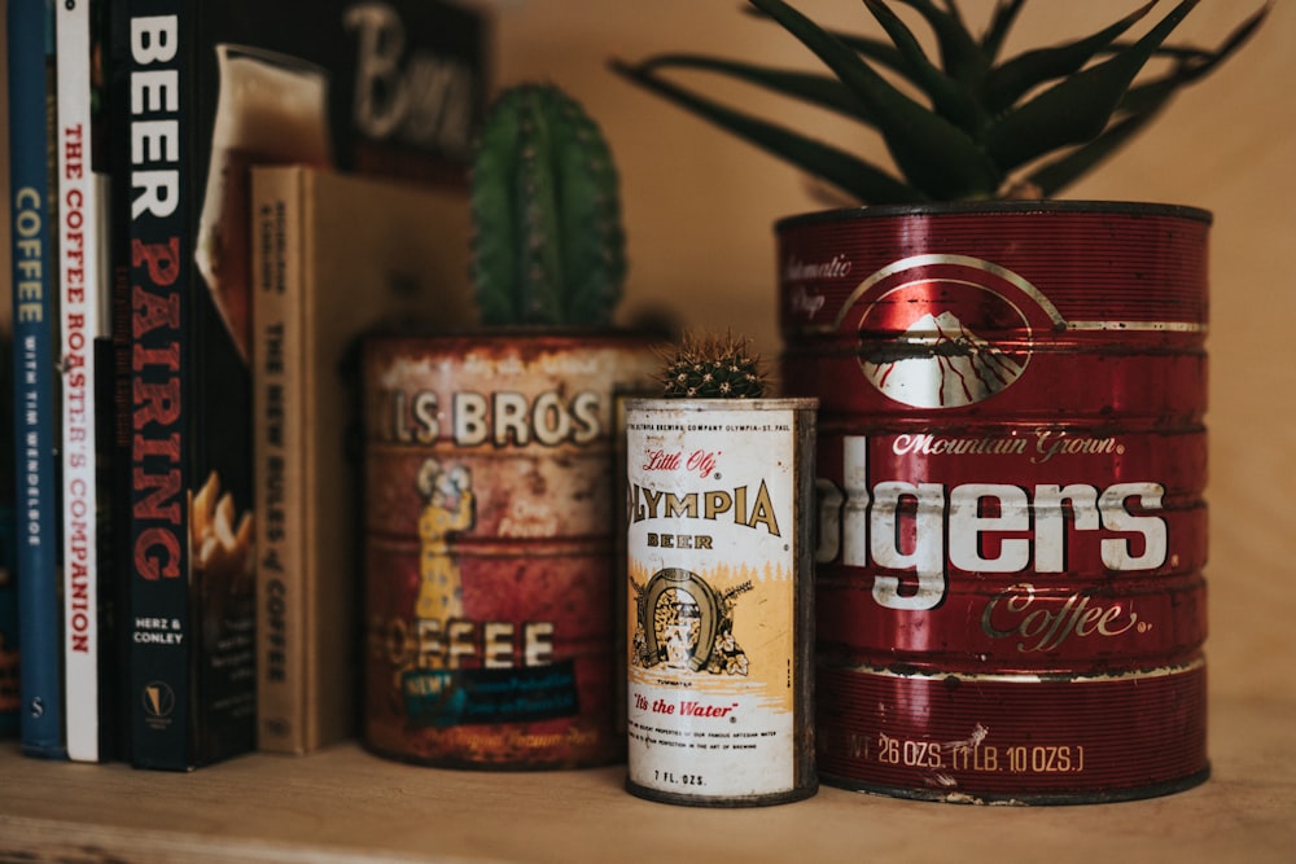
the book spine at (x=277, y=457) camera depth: 70.7 centimetres
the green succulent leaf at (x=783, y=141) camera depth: 72.3 centimetres
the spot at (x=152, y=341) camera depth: 67.7 centimetres
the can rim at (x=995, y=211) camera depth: 63.9 centimetres
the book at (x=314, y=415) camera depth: 70.9 centimetres
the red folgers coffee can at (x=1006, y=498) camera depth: 64.0 centimetres
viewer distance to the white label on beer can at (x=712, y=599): 63.7 centimetres
